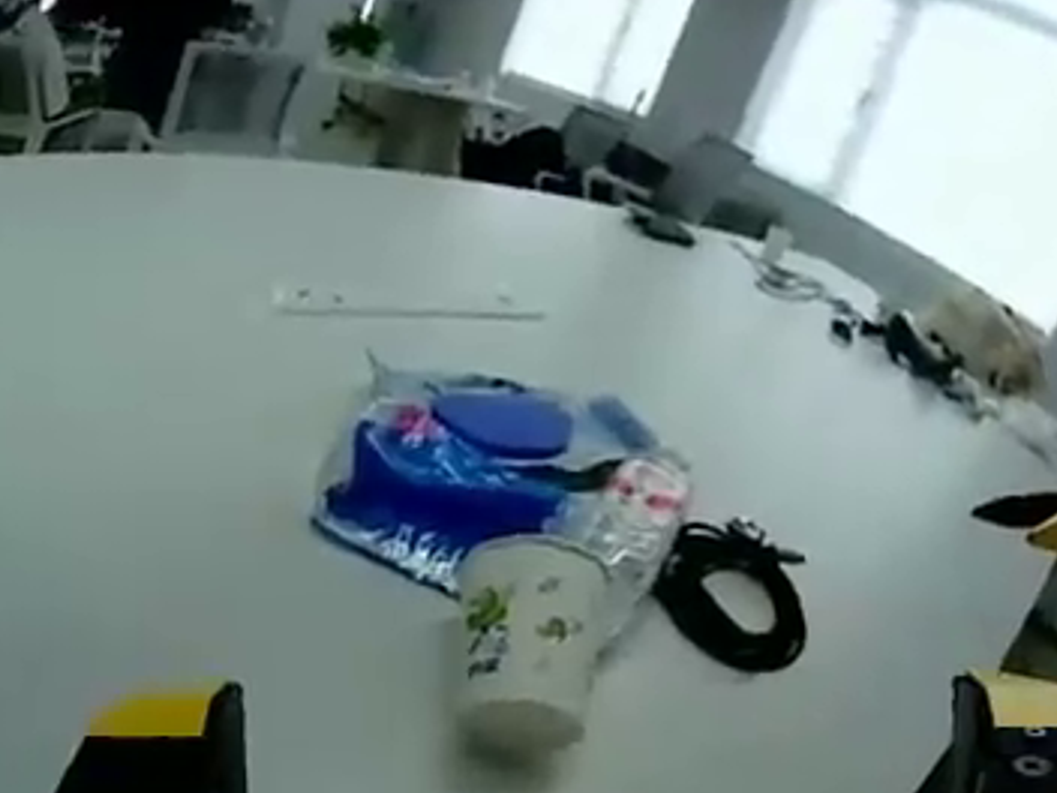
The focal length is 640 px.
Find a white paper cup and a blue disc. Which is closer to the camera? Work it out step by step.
White paper cup: at (526, 587), depth ≈ 26.6 cm
Blue disc: at (520, 428), depth ≈ 46.6 cm
Comparison: 26.6 < 46.6
Closer to the camera: white paper cup
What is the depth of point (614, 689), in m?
0.308
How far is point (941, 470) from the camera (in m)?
0.741
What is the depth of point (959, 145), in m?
2.078
